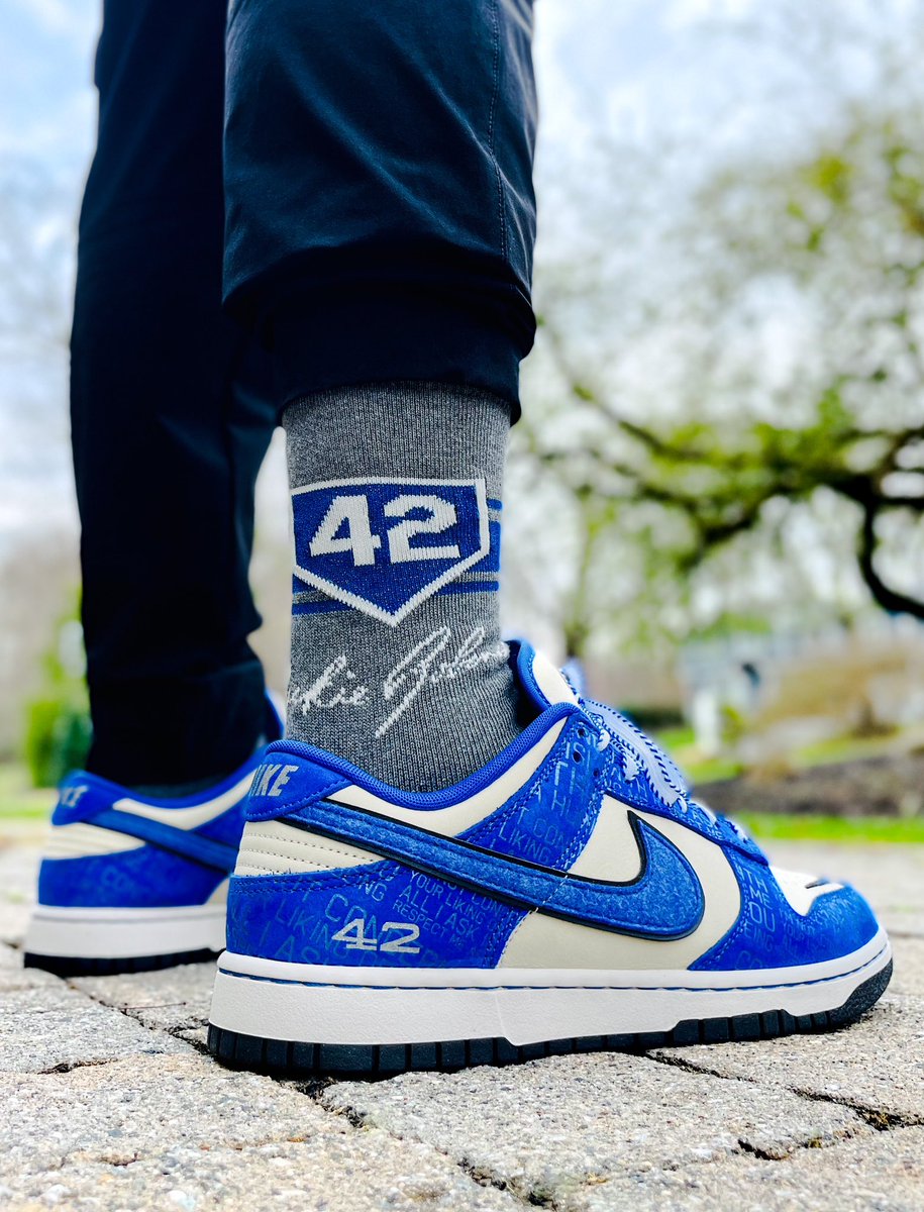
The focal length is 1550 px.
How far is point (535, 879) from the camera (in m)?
0.683
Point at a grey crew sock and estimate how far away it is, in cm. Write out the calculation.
Location: (399, 578)
Edge pixels: (392, 386), (410, 789)
Apparent span = sqrt((410 - 392)**2 + (789 - 386)**2) = 403 px
True span ~ 18.1 cm
Depth = focal length * true span / apparent span = 1550 * 18.1 / 403 = 69.6 cm
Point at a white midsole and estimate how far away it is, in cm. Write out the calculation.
Location: (511, 999)
Edge pixels: (215, 1008), (884, 965)
Apparent span = sqrt((884 - 215)**2 + (1008 - 965)**2) = 670 px
True span ~ 28.6 cm
Depth = focal length * true span / apparent span = 1550 * 28.6 / 670 = 66.2 cm
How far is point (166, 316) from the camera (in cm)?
89.6
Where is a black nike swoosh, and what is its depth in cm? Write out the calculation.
Location: (526, 880)
Edge pixels: (283, 818), (701, 909)
Apparent span = sqrt((701 - 283)**2 + (909 - 818)**2) = 428 px
True span ~ 18.9 cm
Depth = focal length * true span / apparent span = 1550 * 18.9 / 428 = 68.4 cm
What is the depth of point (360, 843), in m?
0.664
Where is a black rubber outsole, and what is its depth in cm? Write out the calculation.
Location: (509, 1052)
Edge pixels: (223, 1062), (878, 999)
Apparent span = sqrt((878 - 223)**2 + (1062 - 999)**2) = 658 px
True span ~ 27.4 cm
Depth = focal length * true span / apparent span = 1550 * 27.4 / 658 = 64.5 cm
